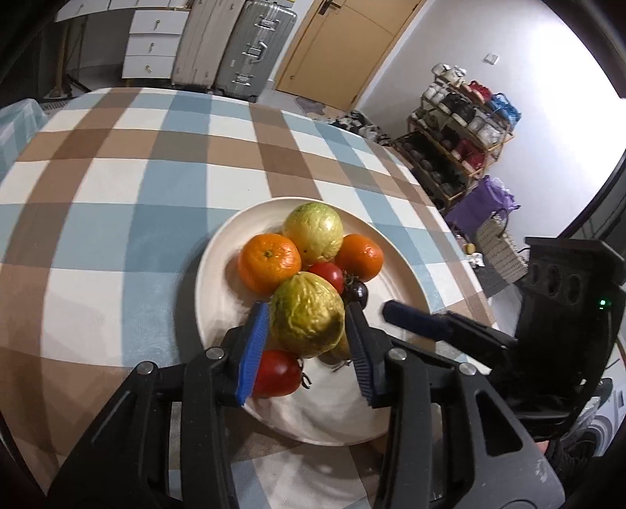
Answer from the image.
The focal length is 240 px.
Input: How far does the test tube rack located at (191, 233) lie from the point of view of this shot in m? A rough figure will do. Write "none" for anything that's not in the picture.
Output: none
Input: Where in the image do you see a plate, and how far from the camera (in m)? Write "none" for anything that's not in the picture.
Output: (211, 270), 0.16 m
Input: Find a dimpled pale-yellow fruit and give the pixel. Write "none" for anything that's not in the picture.
Output: (313, 231)
Input: How far off is the point at (394, 75) from whoever took this picture in m? A rough figure will do.
Output: Somewhere near 2.17 m.
Input: I'm wondering how far the point at (170, 346) is from the point at (167, 116). Answer in m. A rough figure will do.
Output: They're about 0.33 m apart.
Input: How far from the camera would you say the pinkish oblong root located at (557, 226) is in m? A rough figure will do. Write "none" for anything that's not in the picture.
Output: none
Input: Is a wrinkled yellow-green fruit in the frame? Yes or no?
Output: yes
